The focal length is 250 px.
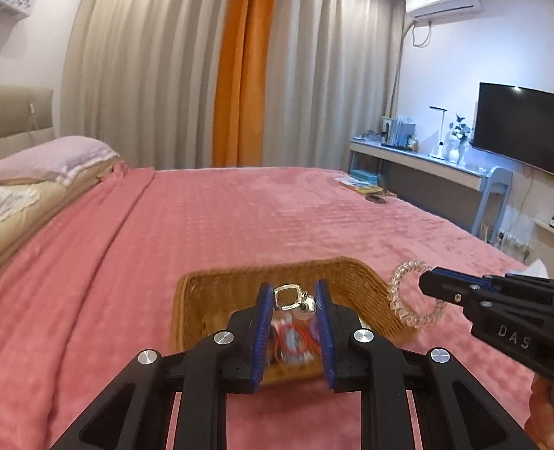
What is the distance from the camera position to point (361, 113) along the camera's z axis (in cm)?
218.2

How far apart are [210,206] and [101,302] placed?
502mm

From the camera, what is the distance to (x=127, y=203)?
74.2 cm

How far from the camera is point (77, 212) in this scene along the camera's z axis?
60.1 cm

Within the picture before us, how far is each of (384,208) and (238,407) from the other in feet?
2.795

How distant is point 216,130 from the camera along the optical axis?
6.137 feet

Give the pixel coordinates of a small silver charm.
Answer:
(295, 302)

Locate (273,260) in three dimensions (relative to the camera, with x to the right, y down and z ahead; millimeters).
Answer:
(-6, 71, 501)

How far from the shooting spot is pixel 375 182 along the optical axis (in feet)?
6.195

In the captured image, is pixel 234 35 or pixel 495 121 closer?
pixel 495 121

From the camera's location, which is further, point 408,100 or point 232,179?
point 408,100

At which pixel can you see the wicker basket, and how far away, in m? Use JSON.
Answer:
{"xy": [221, 288], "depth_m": 0.352}

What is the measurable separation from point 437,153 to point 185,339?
229.9 cm

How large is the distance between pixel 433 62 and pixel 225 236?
242.1 centimetres

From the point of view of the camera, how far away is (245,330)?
0.282ft

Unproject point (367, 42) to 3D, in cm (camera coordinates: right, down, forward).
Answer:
(85.2, -181.1, 189.3)

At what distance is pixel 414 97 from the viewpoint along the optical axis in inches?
76.99

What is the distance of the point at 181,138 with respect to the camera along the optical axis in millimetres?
1795

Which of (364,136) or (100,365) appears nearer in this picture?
(100,365)
